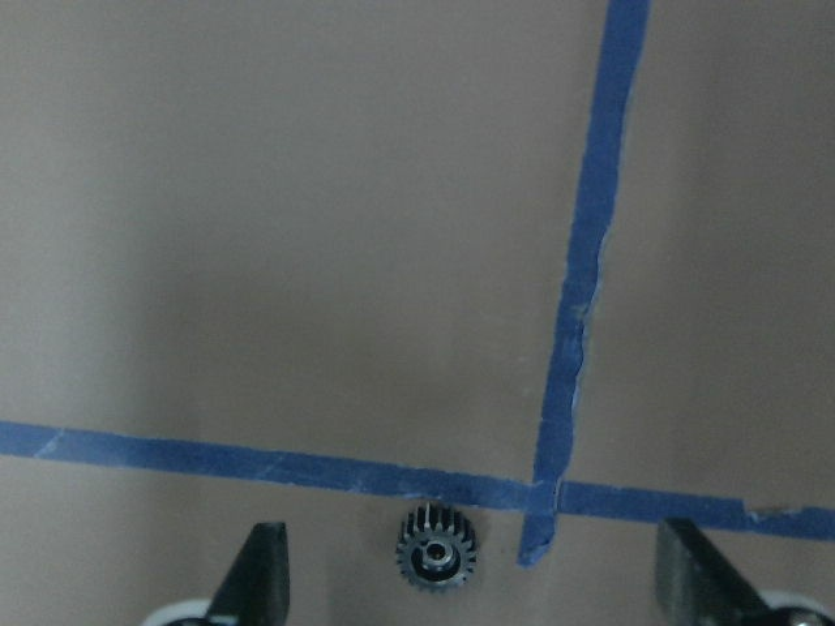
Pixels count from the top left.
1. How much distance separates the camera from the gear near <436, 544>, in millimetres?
167
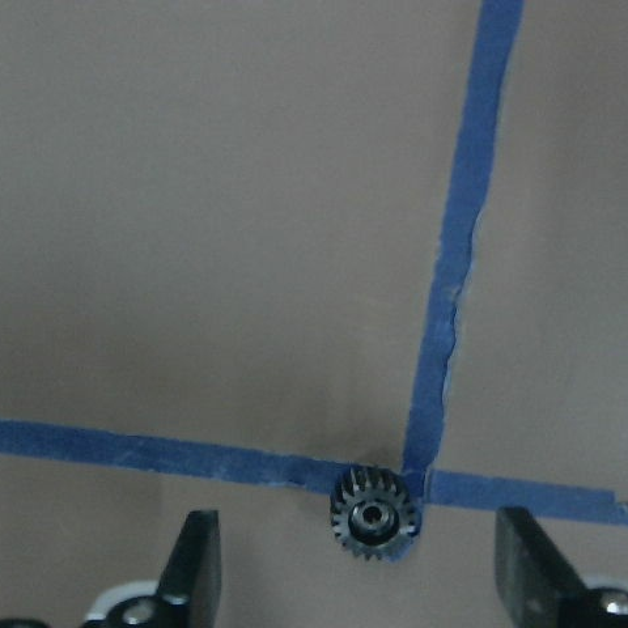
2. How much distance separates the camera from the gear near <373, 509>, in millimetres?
161
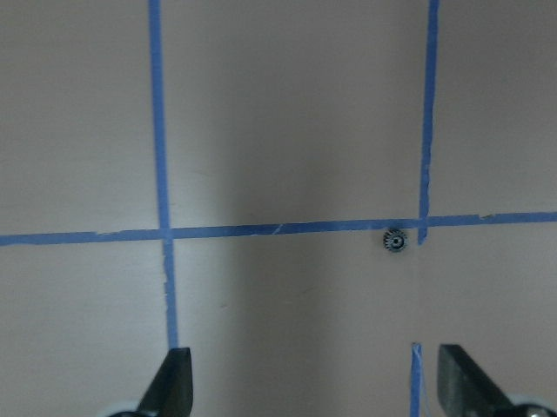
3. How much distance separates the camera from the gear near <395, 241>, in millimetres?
387
